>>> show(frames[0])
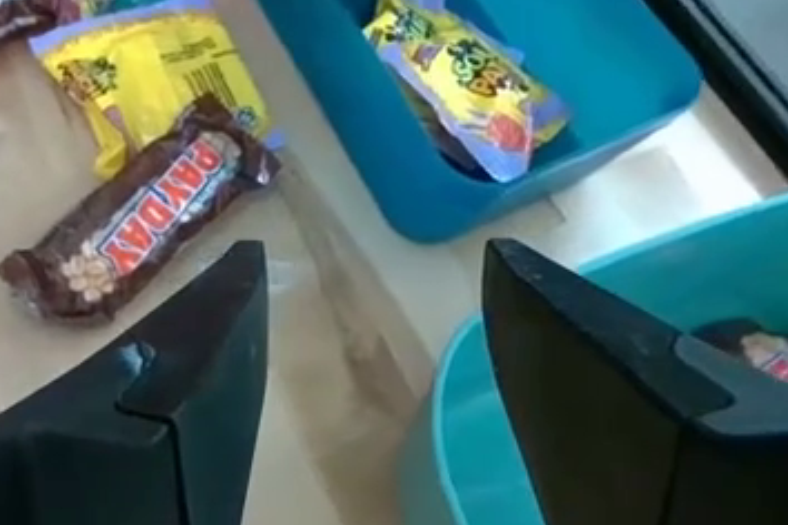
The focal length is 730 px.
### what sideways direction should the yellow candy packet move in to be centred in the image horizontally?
Right

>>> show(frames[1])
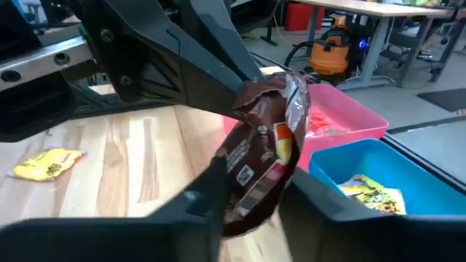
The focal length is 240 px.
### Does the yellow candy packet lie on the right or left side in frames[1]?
Left

